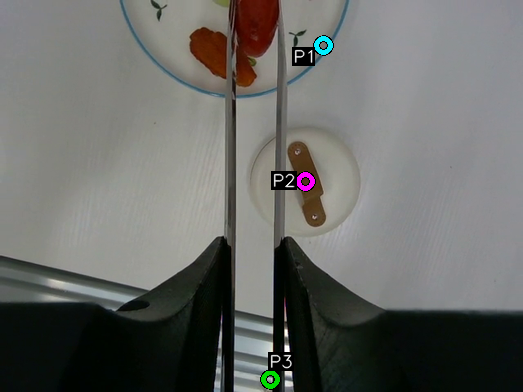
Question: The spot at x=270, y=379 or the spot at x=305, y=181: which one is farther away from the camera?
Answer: spot at x=270, y=379

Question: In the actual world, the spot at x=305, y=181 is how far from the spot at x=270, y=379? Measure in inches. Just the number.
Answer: 9.2

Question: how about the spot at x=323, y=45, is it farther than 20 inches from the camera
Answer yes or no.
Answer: no

